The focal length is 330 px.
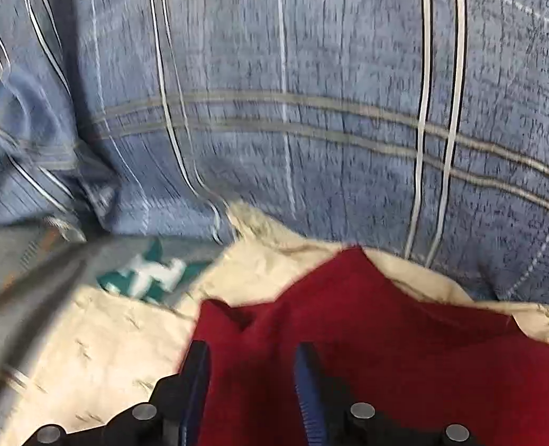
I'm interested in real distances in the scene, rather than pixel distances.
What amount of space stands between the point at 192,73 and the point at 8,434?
0.295m

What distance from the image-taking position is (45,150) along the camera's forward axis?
0.723 feet

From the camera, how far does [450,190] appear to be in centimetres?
13.8

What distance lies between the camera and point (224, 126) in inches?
6.69

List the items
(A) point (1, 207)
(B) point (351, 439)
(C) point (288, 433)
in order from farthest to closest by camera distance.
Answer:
(A) point (1, 207) > (C) point (288, 433) > (B) point (351, 439)

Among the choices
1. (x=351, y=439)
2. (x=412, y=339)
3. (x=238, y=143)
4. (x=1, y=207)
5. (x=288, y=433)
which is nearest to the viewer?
(x=351, y=439)

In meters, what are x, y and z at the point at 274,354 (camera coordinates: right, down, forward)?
(0.001, 0.061, 0.143)

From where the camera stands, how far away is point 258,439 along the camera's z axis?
0.372 feet

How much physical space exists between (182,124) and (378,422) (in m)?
0.179

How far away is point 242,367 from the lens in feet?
0.450

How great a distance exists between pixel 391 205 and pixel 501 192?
0.190 ft

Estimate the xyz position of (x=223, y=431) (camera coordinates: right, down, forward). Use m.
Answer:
(-0.020, 0.087, 0.115)

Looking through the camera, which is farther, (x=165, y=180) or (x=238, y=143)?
(x=165, y=180)

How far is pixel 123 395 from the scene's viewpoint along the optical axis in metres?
0.157

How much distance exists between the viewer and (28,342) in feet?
0.682

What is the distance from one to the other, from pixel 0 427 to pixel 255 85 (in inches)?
12.46

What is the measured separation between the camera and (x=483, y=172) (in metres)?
0.125

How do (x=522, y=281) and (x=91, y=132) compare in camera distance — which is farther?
(x=91, y=132)

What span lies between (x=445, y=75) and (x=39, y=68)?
268mm

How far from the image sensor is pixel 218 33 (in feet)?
0.491

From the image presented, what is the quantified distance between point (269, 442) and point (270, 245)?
11.7 cm

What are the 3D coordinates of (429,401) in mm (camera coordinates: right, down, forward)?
(71, 75, 115)

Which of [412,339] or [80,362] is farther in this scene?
[80,362]
